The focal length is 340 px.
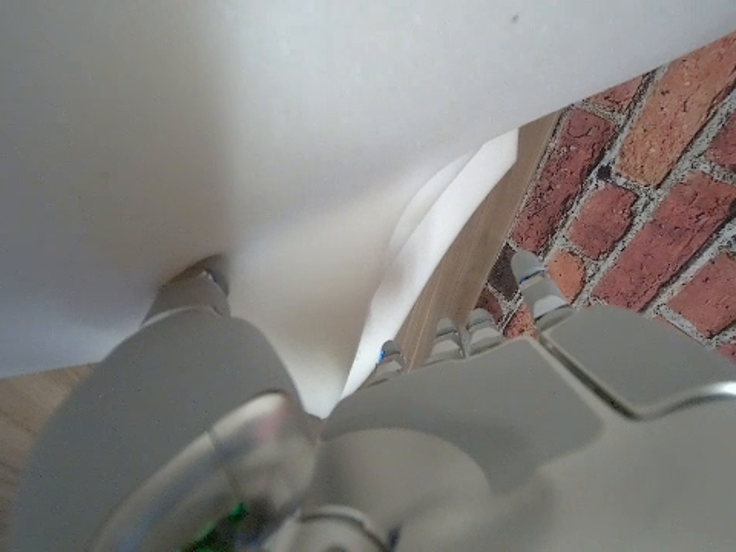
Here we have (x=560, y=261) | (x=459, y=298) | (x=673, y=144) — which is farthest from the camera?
(x=459, y=298)

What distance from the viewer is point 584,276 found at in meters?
0.468

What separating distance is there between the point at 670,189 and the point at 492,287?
0.278 metres

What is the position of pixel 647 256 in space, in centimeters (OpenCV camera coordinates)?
(34.1, -2.1, 40.4)

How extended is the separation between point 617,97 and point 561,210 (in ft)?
0.441

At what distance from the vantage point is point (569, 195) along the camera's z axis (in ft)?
1.471

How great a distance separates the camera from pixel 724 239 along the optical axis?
0.348 meters

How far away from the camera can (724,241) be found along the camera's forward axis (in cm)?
34.8

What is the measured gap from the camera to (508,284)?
57.0cm

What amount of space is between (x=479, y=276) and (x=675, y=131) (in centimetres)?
29.2

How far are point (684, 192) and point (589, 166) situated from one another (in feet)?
0.323

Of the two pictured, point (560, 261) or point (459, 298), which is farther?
point (459, 298)

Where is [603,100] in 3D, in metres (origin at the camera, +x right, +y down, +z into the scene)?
(0.266, -0.181, 0.381)

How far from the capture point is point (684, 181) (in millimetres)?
355

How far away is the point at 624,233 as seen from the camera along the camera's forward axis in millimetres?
415

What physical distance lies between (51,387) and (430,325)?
43.6cm

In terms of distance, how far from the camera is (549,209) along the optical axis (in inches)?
18.67

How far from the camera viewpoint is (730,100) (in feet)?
1.008

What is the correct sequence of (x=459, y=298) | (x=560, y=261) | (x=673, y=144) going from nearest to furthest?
(x=673, y=144) → (x=560, y=261) → (x=459, y=298)

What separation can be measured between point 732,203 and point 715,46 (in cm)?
13.7

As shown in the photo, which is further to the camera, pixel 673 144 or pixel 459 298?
pixel 459 298

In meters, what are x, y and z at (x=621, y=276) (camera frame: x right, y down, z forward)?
(0.331, 0.002, 0.433)
